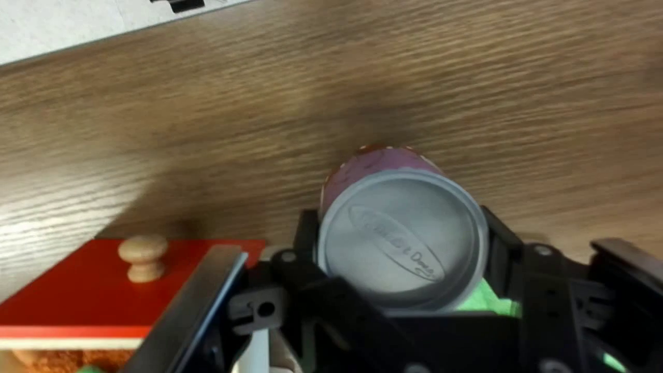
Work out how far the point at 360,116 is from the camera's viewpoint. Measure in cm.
Close to 22.6cm.
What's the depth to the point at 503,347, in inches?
I'd estimate 3.3in.
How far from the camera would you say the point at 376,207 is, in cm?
It's about 14.1cm away.
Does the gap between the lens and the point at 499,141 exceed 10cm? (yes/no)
yes
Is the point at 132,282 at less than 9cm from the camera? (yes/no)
no
